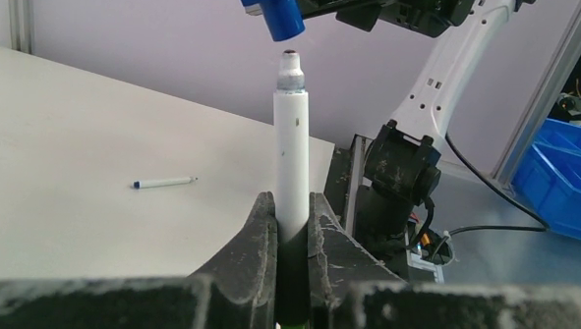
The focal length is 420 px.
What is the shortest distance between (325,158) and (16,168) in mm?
459

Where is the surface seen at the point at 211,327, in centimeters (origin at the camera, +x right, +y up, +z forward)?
(-0.6, -1.3, 3.3)

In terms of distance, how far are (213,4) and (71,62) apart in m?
0.350

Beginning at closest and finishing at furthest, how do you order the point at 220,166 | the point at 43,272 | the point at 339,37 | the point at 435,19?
the point at 435,19 < the point at 43,272 < the point at 220,166 < the point at 339,37

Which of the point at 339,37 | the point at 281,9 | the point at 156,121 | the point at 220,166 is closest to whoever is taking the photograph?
the point at 281,9

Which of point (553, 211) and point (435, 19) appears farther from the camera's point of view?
point (553, 211)

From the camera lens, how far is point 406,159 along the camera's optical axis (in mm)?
498

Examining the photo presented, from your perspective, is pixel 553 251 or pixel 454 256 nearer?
pixel 454 256

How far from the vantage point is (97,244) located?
44.9 cm

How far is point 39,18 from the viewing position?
87.4 cm

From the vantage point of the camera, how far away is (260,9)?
10.1cm

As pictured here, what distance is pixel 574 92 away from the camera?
1.078m

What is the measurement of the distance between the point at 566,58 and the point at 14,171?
87.0 cm

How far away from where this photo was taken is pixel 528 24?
0.717 metres

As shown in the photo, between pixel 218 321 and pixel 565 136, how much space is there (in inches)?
46.87

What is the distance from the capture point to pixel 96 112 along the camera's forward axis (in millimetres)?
701

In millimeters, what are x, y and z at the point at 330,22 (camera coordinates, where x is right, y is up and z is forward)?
(75, 265, 774)

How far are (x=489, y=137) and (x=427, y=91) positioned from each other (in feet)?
1.287

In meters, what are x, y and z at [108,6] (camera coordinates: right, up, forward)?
(-0.362, 0.316, 0.836)

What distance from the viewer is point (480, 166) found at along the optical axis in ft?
2.768

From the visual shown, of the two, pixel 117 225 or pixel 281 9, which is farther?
pixel 117 225

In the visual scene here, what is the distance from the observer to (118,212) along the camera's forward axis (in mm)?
499

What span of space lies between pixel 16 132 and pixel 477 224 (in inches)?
27.56
